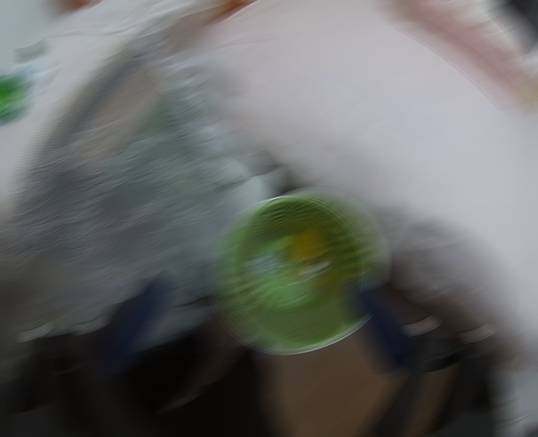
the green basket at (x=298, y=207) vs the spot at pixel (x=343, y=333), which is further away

The green basket at (x=298, y=207).

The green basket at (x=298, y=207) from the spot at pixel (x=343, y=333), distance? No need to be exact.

Approx. 0.24 m.

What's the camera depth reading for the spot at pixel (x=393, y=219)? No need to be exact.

Approx. 0.44 m.

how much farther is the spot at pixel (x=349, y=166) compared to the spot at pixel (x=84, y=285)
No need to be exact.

Approx. 0.21 m.

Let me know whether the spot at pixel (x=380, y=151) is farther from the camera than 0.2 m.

Yes.

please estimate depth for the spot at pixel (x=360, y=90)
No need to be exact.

Approx. 0.48 m.

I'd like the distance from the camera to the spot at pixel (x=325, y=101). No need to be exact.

Approx. 0.47 m.

